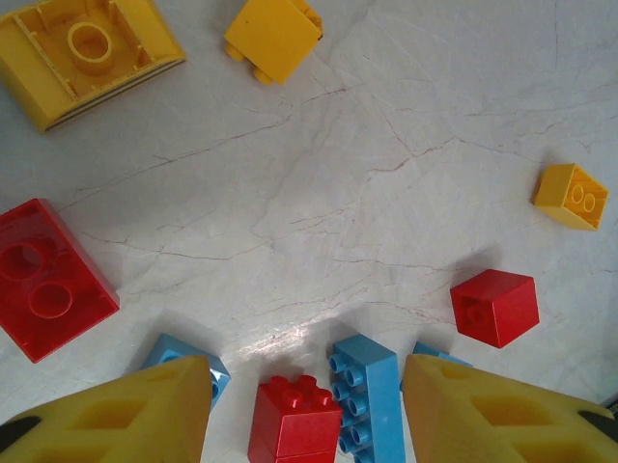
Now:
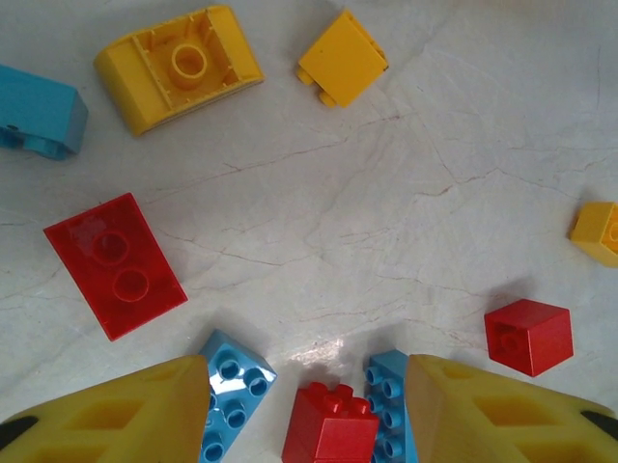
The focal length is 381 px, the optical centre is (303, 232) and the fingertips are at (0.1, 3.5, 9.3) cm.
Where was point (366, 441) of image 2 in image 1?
[330, 433]
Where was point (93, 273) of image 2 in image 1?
[4, 291]
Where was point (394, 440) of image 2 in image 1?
[361, 427]
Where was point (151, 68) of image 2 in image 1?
[42, 53]
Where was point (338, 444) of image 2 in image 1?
[300, 440]
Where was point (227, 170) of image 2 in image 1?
[156, 162]
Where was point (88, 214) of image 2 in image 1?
out of view
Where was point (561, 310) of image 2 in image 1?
[526, 278]
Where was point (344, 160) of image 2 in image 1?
[288, 141]
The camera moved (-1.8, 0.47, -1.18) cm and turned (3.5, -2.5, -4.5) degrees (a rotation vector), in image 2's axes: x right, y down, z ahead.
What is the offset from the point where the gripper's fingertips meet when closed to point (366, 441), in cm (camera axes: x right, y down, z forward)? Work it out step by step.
In image 1: (330, 433)
Lens distortion: small
Without the rotation = (330, 433) rotated by (-3.5, 2.5, 4.5) degrees = (331, 467)
Parallax in x = 331 - 366 = -35 px
Pixels from centre = 331 - 303 = 28 px
Depth = (focal length × move right - pixels from centre × move ahead) / parallax = (381 × (-1.8) - 28 × (-1.18)) / (-35) = (-685.8 - (-33.04)) / (-35) = -652.76 / (-35) = 18.7 cm
Right of the camera = (x - centre x) × depth / focal length = (366 - 303) × 18.7 / 381 = 3.1 cm
Down from the camera = (y - centre y) × depth / focal length = (441 - 232) × 18.7 / 381 = 10.3 cm
Offset = (right, down, depth) - fingertips = (3.1, 10.3, 18.7) - (0.1, 3.5, 9.3) = (3.0, 6.8, 9.4) cm
Would closing now pinch that exact spot? no
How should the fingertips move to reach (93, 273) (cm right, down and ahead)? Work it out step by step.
In image 1: (4, 291)
Lens distortion: small
Without the rotation = (4, 291) rotated by (-3.5, 2.5, 4.5) degrees = (23, 290)
Parallax in x = 23 - 93 = -70 px
Pixels from centre = 23 - 303 = -280 px
Depth = (focal length × move right - pixels from centre × move ahead) / parallax = (381 × (-1.8) - (-280) × (-1.18)) / (-70) = (-685.8 - 330.4) / (-70) = -1016.2 / (-70) = 14.5 cm
Right of the camera ≈ -8.1 cm
Down from the camera ≈ 1.6 cm
Offset = (right, down, depth) - fingertips = (-8.1, 1.6, 14.5) - (0.1, 3.5, 9.3) = (-8.2, -1.9, 5.2) cm
Would closing now pinch that exact spot? no
